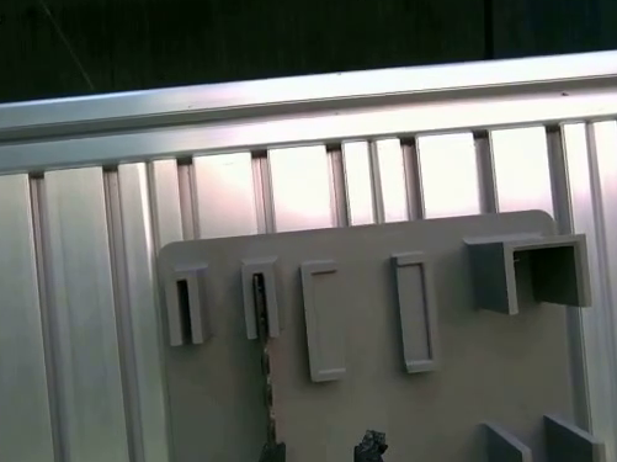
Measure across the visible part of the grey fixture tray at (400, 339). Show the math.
Real span ≈ 20.9 cm
Edge pixels: (169, 400), (568, 364)
Span in the image = √((568 - 169)² + (400 - 364)²) = 401 px
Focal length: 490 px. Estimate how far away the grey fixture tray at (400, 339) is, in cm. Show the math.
Distance = focal length · real span / span in the image = 490 · 20.9 / 401 = 25.5 cm
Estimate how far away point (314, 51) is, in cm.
105.7
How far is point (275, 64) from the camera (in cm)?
105.5
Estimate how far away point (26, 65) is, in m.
1.06
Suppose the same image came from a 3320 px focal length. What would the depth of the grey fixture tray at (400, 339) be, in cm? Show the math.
Distance = focal length · real span / span in the image = 3320 · 20.9 / 401 = 173.0 cm
